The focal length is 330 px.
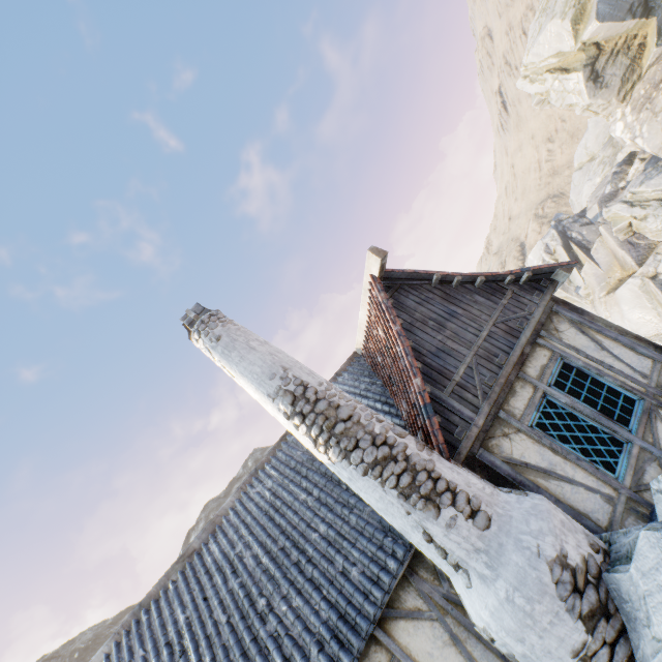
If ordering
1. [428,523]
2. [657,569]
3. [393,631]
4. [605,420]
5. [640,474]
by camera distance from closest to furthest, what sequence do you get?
[657,569] → [428,523] → [393,631] → [640,474] → [605,420]

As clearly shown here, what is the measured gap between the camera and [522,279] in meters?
6.43

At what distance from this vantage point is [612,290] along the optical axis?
982 inches

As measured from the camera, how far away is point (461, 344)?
5.75m

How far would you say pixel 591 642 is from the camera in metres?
3.14

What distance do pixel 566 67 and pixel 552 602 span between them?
35.8m

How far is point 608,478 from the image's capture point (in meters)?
4.70

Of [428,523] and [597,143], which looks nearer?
[428,523]

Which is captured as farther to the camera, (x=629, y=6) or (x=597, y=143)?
(x=597, y=143)

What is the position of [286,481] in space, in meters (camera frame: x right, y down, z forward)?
(-0.89, 2.99, 6.58)

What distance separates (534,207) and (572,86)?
27.1m

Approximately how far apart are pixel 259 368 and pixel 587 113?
117ft

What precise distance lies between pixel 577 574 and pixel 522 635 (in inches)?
32.7

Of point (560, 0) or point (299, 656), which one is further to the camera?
point (560, 0)

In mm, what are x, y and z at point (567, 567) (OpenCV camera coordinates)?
(2455, 2455, 3438)

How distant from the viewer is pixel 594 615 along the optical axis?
127 inches

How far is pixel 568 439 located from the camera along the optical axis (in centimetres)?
503

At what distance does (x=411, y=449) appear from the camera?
14.3 feet

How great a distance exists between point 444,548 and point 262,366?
11.0 feet

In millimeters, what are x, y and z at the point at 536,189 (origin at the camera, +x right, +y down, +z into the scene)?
(31965, -21981, 51531)

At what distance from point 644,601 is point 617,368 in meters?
3.79

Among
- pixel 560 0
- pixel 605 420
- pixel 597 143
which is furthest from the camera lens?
pixel 597 143

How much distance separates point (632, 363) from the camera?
5.75 m
